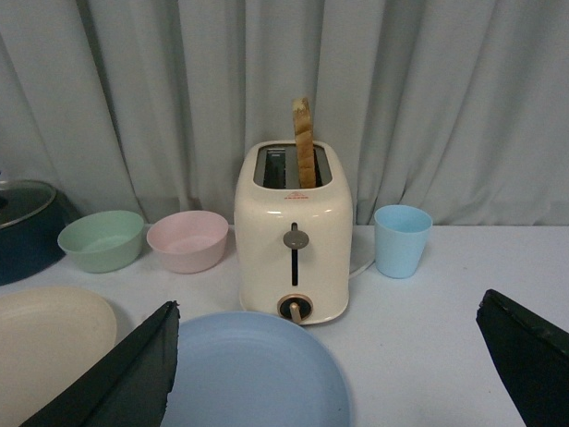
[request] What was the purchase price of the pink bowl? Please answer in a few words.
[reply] Cannot be determined from the photo.
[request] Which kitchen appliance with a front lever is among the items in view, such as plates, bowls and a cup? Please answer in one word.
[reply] Toaster
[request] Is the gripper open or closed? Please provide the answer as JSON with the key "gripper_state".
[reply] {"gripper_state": "open"}
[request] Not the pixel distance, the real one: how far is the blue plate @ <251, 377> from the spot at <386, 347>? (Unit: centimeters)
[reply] 15.5 centimeters
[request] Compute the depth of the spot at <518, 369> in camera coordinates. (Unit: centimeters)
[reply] 8.0 centimeters
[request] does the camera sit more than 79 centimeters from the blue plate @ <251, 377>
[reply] nope
